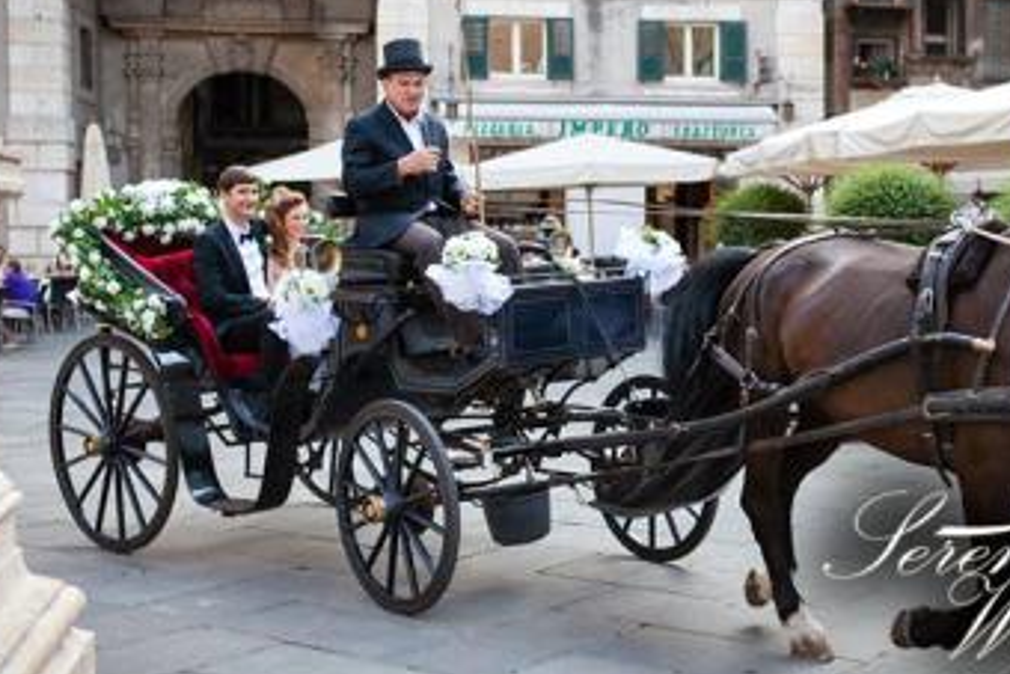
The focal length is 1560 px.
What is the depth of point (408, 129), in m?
6.54
